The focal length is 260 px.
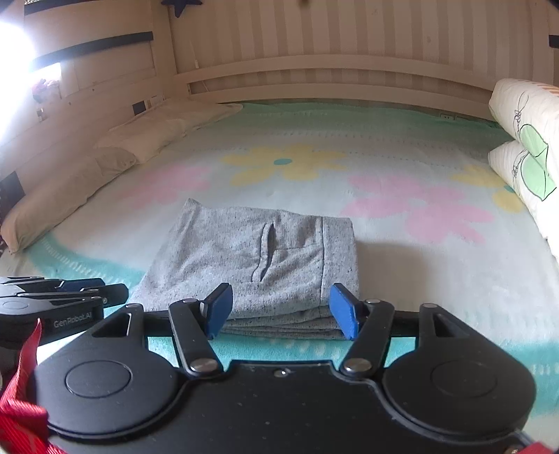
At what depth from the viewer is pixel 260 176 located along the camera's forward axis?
614 mm

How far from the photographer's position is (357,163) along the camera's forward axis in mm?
621

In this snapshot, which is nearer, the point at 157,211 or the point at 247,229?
the point at 247,229

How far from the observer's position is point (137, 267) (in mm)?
398

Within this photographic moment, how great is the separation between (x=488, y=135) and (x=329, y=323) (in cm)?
109.9

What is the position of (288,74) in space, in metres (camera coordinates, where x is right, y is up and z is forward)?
(0.012, 0.790, 1.091)

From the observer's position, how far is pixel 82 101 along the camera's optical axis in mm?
737

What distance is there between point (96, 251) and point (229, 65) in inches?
44.73

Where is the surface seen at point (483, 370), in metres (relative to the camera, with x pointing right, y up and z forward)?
(0.051, -0.035, 0.047)

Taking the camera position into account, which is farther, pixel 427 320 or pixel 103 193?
pixel 103 193

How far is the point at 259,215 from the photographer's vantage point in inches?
13.79

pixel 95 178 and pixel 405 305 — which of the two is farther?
pixel 95 178

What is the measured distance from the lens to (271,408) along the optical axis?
47 millimetres

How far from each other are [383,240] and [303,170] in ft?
0.982

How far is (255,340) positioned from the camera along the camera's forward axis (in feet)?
0.910

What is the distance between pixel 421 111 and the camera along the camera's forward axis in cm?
100.3

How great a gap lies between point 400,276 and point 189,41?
1.507 meters
